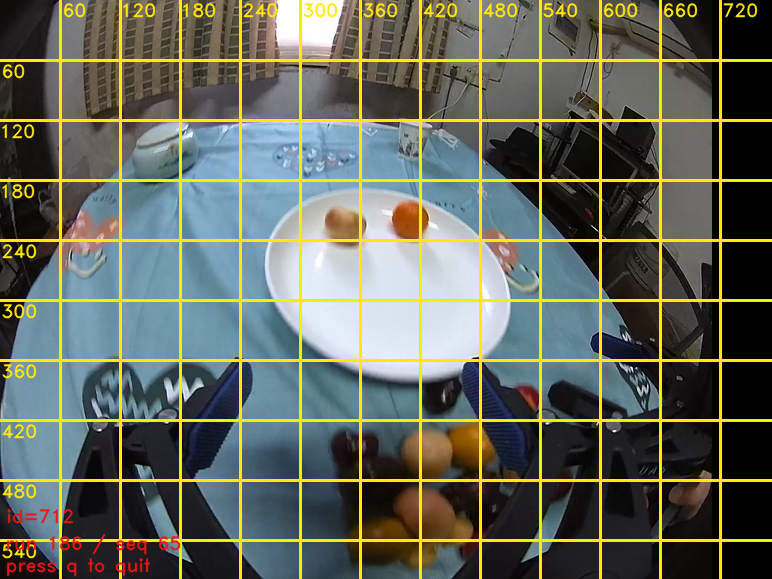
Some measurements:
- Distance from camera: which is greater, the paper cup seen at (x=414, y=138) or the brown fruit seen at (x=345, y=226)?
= paper cup
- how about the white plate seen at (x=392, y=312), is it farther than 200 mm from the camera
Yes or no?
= yes
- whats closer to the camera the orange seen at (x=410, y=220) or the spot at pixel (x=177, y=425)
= spot at pixel (x=177, y=425)
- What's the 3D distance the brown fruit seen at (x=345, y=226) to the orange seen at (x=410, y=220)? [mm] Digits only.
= 82
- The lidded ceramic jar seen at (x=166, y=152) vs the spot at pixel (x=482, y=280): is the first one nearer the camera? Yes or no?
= no
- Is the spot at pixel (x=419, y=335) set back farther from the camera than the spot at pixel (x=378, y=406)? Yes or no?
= yes
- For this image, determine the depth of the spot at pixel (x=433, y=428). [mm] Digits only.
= 190
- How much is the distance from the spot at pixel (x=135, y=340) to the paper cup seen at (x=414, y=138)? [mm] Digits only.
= 570
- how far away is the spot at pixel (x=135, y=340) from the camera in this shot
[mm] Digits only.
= 191
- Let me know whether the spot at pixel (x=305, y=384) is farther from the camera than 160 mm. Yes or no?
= yes
